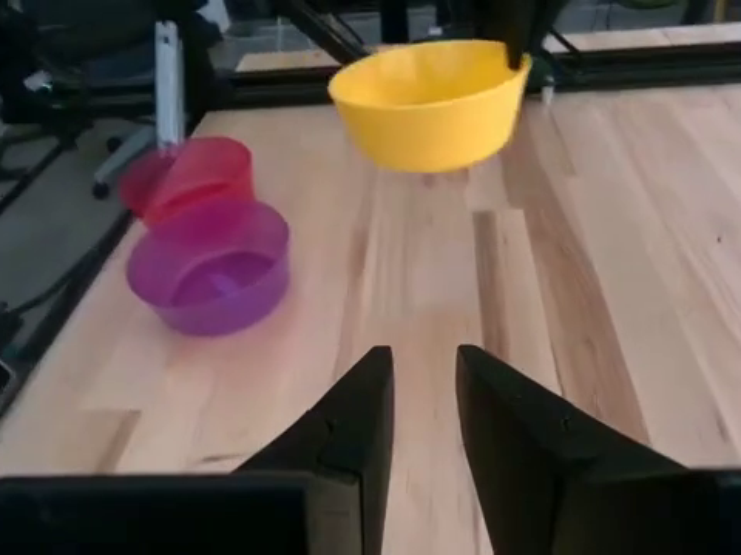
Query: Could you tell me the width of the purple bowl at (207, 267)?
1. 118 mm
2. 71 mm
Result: 1. 118 mm
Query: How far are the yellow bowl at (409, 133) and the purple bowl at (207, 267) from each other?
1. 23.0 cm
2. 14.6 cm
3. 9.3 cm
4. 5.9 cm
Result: 1. 23.0 cm
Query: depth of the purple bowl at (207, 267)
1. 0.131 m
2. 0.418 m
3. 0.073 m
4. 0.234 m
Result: 2. 0.418 m
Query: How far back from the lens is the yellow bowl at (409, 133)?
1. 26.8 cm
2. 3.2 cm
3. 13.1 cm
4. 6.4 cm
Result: 1. 26.8 cm
